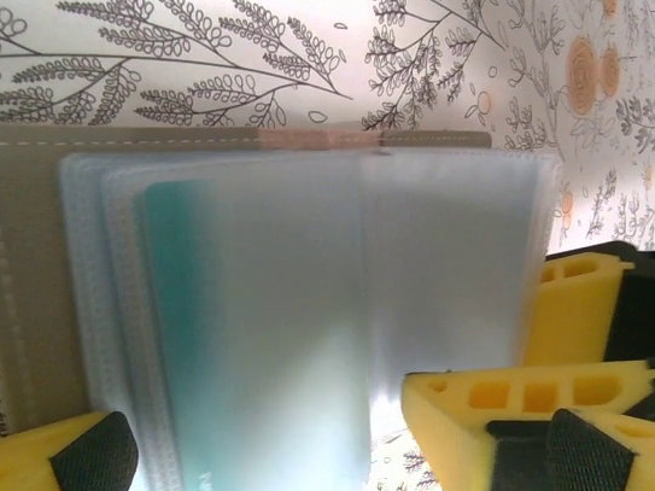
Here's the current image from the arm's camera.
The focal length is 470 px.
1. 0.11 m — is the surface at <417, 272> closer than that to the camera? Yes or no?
no
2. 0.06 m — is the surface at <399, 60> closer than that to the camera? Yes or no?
no
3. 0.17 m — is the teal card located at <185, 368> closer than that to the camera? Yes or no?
yes
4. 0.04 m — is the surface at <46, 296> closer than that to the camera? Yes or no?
no
